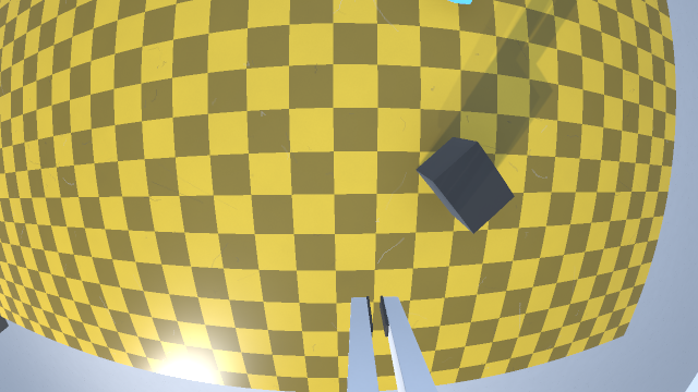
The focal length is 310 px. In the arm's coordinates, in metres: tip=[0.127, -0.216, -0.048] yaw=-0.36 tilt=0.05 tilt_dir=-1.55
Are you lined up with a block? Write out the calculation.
Block: at (466, 182)
Where the gripper would land: (365, 256)
Offset right in the image ≈ 0.040 m
Offset up in the image ≈ 0.047 m
Image right, in the arm's axes = (cos(yaw), sin(yaw)) = (cos(-0.36), sin(-0.36)) = (0.936, -0.352)
Image up, in the arm's axes = (-sin(yaw), cos(yaw)) = (0.352, 0.936)
Move = offset right × image right + offset up × image up = 0.040 × (0.936, -0.352) + 0.047 × (0.352, 0.936) = (0.054, 0.030) m
New position = tip + move = (0.127, -0.216) + (0.054, 0.030) = (0.181, -0.186) m
Length of the move = √(0.054² + 0.030²) = 0.062 m
Lined up (within 0.02 m)? 0.062 ≥ 0.02, so no
